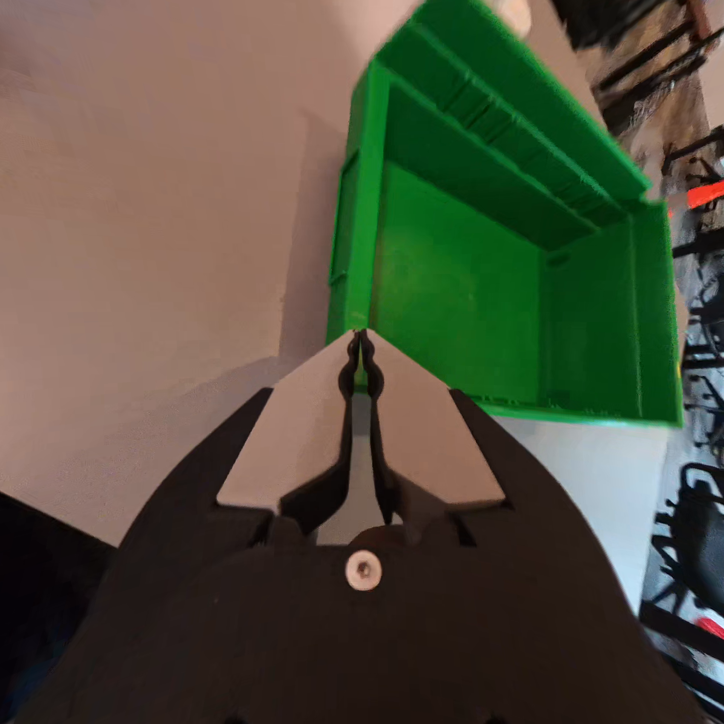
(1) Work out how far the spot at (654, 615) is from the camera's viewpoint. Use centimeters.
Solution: 107.2 centimeters
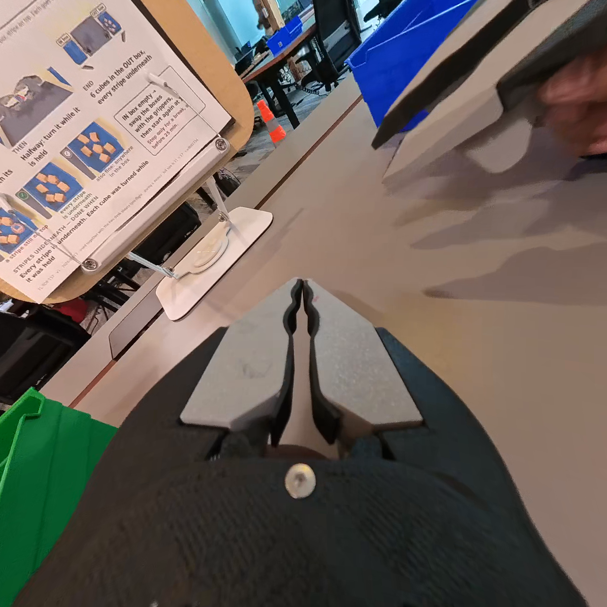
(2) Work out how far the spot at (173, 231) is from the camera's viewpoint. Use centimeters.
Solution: 178.0 centimeters
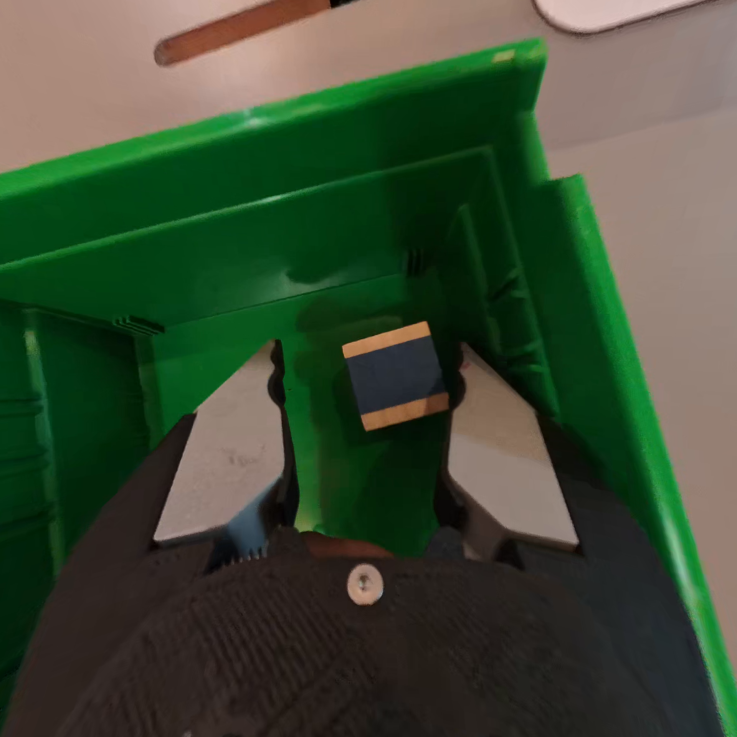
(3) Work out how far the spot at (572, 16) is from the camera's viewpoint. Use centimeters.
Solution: 17.3 centimeters
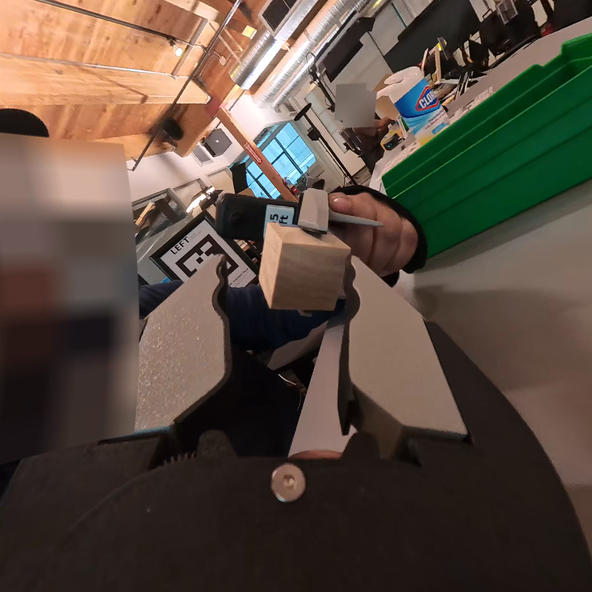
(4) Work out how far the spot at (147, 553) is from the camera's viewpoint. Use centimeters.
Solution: 4.3 centimeters
